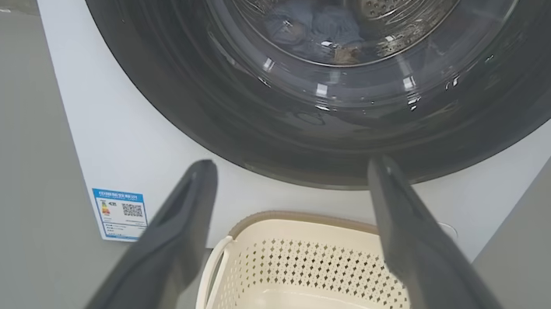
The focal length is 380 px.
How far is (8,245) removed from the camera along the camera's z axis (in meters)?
0.599

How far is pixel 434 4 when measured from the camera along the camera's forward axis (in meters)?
0.349

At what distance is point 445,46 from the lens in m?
0.361

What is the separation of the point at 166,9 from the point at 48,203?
1.551 feet

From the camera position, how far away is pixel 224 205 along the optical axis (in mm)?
534

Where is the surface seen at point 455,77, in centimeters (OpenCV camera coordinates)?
(17.7, -7.5, 35.7)

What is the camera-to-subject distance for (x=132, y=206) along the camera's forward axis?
546mm

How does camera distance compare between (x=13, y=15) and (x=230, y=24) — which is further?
(x=13, y=15)

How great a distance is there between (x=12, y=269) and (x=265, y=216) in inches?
14.48

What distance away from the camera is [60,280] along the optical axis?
570mm

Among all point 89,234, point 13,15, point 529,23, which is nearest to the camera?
point 529,23

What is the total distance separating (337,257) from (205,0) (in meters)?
0.388

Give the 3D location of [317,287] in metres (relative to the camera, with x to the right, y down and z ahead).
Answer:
(0.063, 0.194, 0.589)

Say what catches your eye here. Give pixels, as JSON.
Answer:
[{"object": "clothes", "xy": [315, 27]}]

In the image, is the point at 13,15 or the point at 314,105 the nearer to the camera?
the point at 314,105

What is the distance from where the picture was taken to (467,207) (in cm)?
52.2

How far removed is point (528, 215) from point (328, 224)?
456mm

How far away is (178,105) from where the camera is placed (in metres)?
0.376
